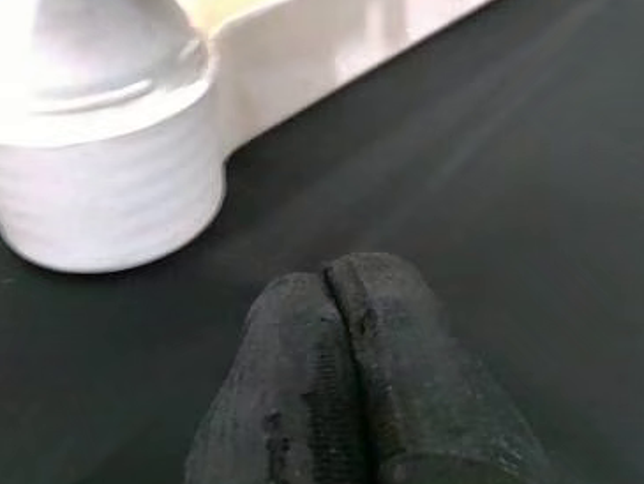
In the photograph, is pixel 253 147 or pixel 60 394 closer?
pixel 60 394

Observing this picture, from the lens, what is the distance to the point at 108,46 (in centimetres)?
13.4

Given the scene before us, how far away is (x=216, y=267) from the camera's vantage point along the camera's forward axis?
15.4 centimetres

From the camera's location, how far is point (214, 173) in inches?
6.61

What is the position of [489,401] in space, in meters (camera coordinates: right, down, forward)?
(0.015, 0.014, 0.066)

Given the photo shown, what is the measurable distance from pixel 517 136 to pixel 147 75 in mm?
116

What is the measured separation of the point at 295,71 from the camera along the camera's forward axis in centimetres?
20.5

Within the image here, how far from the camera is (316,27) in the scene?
20.3 cm

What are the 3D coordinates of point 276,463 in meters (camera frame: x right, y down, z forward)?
(-0.004, 0.018, 0.058)

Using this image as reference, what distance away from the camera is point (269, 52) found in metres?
0.192

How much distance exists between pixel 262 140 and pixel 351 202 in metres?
0.057

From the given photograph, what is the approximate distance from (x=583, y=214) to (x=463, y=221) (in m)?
0.035

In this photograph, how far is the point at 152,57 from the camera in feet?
0.462

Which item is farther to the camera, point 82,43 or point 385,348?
point 82,43

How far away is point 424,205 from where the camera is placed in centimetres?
16.9

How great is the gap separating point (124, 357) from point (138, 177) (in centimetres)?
3.8

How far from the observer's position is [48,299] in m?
0.159

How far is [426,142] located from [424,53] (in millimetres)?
53

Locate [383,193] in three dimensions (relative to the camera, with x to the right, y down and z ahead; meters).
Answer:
(0.014, -0.011, 0.166)

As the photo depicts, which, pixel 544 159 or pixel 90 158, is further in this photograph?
pixel 544 159

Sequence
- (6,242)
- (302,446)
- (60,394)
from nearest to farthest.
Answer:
(302,446) → (60,394) → (6,242)

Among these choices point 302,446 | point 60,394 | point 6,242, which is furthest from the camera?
point 6,242

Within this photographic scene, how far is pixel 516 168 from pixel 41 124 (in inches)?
4.95
